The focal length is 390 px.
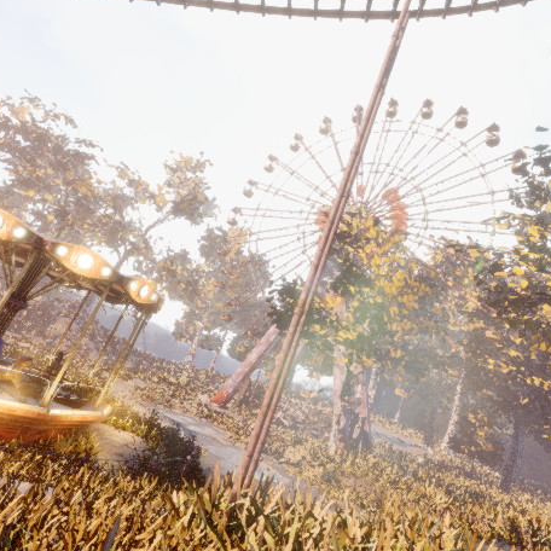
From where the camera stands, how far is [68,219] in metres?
13.5

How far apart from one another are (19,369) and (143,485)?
418 centimetres

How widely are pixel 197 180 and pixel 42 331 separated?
3736 centimetres

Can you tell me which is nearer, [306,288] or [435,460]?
[306,288]

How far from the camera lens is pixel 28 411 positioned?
9736 millimetres

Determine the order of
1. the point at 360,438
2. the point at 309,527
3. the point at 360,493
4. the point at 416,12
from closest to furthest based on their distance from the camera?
the point at 309,527
the point at 416,12
the point at 360,493
the point at 360,438

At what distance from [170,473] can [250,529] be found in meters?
6.31

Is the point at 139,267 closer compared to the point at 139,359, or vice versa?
the point at 139,359

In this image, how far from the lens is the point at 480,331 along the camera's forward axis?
200 feet

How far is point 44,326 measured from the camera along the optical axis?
5069cm

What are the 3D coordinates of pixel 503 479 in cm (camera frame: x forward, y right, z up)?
(5033, 2999, -2637)

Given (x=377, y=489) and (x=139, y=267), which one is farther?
(x=139, y=267)

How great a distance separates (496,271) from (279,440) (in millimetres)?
19935

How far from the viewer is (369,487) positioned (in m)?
23.4

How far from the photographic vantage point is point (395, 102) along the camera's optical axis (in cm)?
5655

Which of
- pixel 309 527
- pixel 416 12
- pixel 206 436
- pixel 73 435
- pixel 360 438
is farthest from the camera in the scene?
pixel 360 438

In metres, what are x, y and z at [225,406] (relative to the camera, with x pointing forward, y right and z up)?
(45.21, -5.26, -14.30)

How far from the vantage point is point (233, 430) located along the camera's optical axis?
31622mm

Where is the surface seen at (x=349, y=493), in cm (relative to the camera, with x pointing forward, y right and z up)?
(2287, 438, -1228)

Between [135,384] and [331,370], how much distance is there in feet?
106

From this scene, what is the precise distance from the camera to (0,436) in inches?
387

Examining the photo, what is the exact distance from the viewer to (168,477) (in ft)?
37.7

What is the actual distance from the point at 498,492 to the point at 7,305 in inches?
2057
